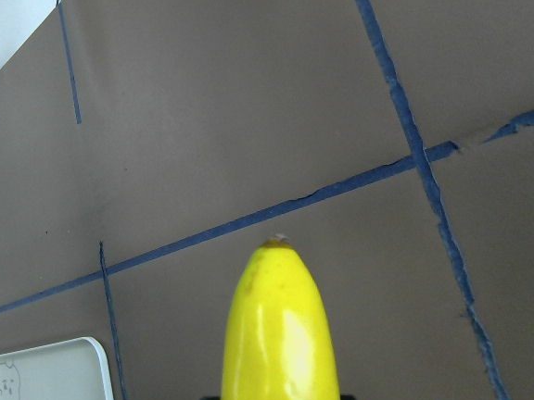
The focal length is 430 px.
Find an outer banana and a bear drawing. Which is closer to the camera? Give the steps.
Outer banana: at (279, 366), depth ≈ 13.3 cm
Bear drawing: at (6, 381), depth ≈ 69.6 cm
Comparison: 13.3 < 69.6
Closer: outer banana
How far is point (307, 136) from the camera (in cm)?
36.5
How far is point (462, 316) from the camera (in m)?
0.29
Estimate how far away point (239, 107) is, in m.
0.41
